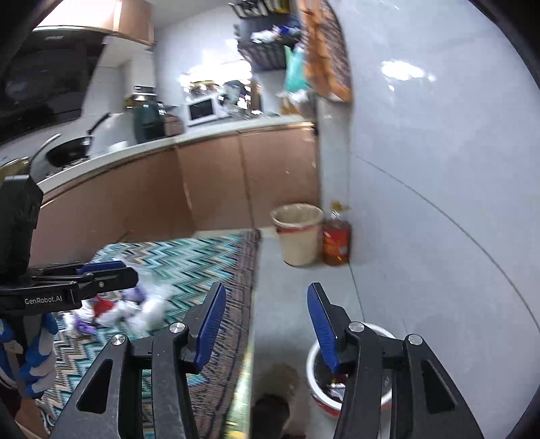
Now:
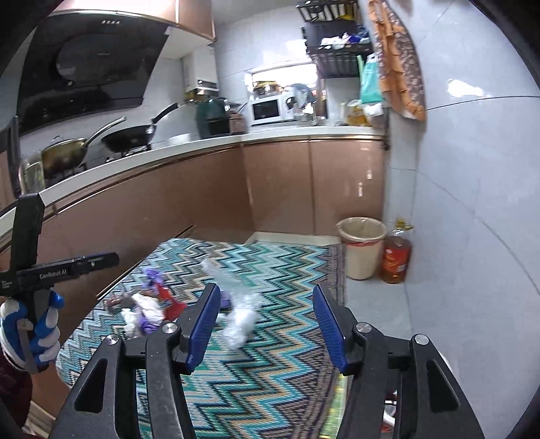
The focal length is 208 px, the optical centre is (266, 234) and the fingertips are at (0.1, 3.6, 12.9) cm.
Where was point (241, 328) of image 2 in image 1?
[147, 316]
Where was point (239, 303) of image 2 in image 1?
[151, 294]
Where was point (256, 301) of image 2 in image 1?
[167, 291]
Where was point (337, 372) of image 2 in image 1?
[240, 356]
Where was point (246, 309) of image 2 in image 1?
[156, 299]
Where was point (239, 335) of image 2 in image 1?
[142, 321]
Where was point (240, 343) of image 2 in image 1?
[142, 328]
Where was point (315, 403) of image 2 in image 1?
[216, 387]
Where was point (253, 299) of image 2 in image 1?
[165, 290]
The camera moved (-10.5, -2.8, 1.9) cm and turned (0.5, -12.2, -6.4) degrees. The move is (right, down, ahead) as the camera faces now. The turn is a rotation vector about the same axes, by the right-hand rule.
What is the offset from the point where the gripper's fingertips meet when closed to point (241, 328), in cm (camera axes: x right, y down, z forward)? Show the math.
Same point in image 1: (147, 316)
Lens distortion: too large to triangulate
Depth ≈ 29.9 cm
Right of the camera ≈ -3.9 cm
Down from the camera ≈ 14.5 cm
Offset = (right, down, depth) − fingertips = (-3.9, 14.5, 29.9) − (0.1, 3.6, 12.9) = (-4.0, 10.9, 17.0) cm
Would closing now pinch that exact spot? no
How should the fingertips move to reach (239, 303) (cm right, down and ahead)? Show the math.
Same point in image 1: (151, 294)
Lens distortion: too large to triangulate
Depth ≈ 36.1 cm
Right of the camera ≈ -5.0 cm
Down from the camera ≈ 12.4 cm
Offset = (right, down, depth) − fingertips = (-5.0, 12.4, 36.1) − (0.1, 3.6, 12.9) = (-5.1, 8.8, 23.2) cm
Would closing now pinch that exact spot? no
